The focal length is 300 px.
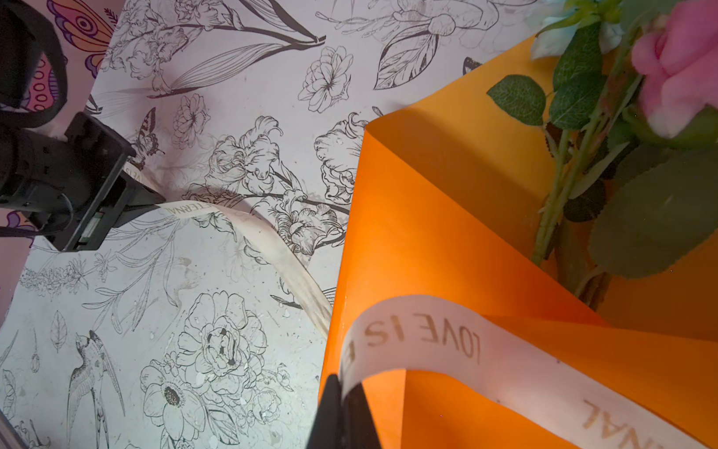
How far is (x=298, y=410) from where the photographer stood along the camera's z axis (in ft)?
0.878

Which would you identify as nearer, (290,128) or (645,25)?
(645,25)

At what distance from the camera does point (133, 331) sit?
1.087 ft

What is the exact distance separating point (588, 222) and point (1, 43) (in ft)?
1.221

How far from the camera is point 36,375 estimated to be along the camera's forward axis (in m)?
0.370

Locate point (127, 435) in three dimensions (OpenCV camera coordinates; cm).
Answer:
(-26.0, 22.1, 31.8)

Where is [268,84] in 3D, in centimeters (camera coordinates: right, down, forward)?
(-10.0, -14.3, 31.6)

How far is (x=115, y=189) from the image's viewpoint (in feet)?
0.836

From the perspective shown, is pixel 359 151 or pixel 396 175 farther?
pixel 359 151

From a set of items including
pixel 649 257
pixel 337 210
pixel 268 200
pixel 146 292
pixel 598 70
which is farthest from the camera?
pixel 146 292

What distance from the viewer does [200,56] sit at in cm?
34.8

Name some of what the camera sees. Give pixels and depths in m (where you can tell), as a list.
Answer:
- paper (452, 220): 0.203 m
- cream ribbon (452, 344)

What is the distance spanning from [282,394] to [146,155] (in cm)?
31.2

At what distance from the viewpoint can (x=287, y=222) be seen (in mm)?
291

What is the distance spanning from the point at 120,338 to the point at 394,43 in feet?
1.412

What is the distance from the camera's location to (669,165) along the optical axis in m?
0.163

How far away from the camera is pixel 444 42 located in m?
0.268

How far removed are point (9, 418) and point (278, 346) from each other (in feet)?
1.424
